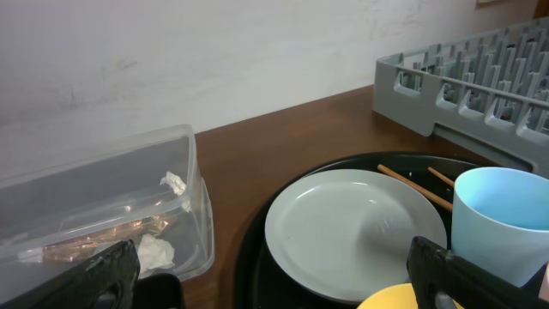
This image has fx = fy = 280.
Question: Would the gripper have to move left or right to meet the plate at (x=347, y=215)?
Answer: Right.

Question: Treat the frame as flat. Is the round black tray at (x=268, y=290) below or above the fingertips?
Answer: Below.

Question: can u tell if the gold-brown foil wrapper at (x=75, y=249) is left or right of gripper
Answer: Left.

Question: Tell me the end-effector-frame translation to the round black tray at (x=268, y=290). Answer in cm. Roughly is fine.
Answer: Left 1 cm; down 17 cm; forward 11 cm.

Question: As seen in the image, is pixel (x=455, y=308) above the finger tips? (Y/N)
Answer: N.

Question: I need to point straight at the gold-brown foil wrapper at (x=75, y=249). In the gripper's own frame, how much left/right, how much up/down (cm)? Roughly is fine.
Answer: Left 23 cm; down 16 cm.

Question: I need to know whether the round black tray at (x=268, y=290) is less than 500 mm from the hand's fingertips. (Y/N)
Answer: Y.

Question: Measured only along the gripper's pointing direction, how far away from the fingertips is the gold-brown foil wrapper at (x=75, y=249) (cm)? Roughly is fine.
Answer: 17 cm.

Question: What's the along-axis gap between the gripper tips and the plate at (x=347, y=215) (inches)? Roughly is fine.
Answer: 8 in.

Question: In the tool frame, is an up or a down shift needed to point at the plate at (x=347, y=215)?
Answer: Down.

